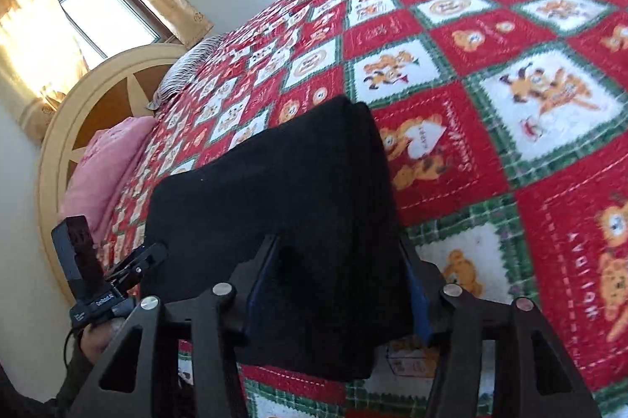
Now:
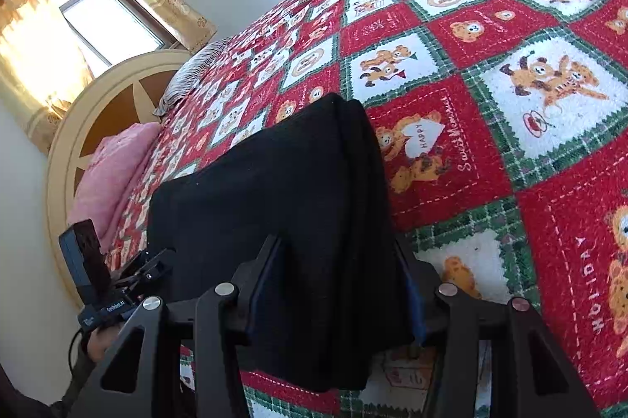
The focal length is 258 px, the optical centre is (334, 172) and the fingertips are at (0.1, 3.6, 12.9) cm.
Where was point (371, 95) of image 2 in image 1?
[375, 98]
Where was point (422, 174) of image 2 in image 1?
[424, 173]
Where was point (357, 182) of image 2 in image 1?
[366, 181]
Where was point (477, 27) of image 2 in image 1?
[478, 37]
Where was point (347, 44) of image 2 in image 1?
[350, 47]
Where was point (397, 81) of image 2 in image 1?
[400, 85]
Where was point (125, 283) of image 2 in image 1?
[116, 276]
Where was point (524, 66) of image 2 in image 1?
[522, 76]
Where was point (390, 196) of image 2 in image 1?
[394, 195]
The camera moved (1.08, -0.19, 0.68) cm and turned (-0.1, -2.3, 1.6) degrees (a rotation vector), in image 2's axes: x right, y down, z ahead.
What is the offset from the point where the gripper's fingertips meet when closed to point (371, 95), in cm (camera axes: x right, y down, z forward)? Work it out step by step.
In image 1: (375, 98)
Lens distortion: small
Without the rotation = (375, 98) rotated by (0.1, 2.3, -1.6) degrees = (384, 96)
Disparity in x = 384 - 371 = 13 px
Pixels from centre = 384 - 334 = 50 px
Depth = (focal length × move right - pixels from centre × move ahead) / disparity = (258 × 1.08 - 50 × 0.68) / 13 = (278.64 - 34) / 13 = 244.64 / 13 = 18.8 cm
Right of the camera ≈ 2.8 cm
Down from the camera ≈ -5.8 cm
Offset = (right, down, depth) - fingertips = (2.8, -5.8, 18.8) - (0.1, 3.6, 12.9) = (2.7, -9.4, 5.9) cm
If I closed now, would that point be between the fingertips? no
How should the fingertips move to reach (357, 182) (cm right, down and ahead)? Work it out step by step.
In image 1: (366, 181)
Lens distortion: small
Without the rotation = (366, 181) rotated by (0.1, 2.3, -1.6) degrees = (377, 180)
Disparity in x = 377 - 357 = 20 px
Pixels from centre = 377 - 334 = 43 px
Depth = (focal length × move right - pixels from centre × move ahead) / disparity = (258 × 1.08 - 43 × 0.68) / 20 = (278.64 - 29.24) / 20 = 249.4 / 20 = 12.5 cm
Right of the camera = (x - centre x) × depth / focal length = (357 - 334) × 12.5 / 258 = 1.1 cm
Down from the camera = (y - centre y) × depth / focal length = (182 - 172) × 12.5 / 258 = 0.5 cm
Offset = (right, down, depth) - fingertips = (1.1, 0.5, 12.5) - (0.1, 3.6, 12.9) = (1.0, -3.1, -0.4) cm
If I closed now, would that point be between the fingertips? no
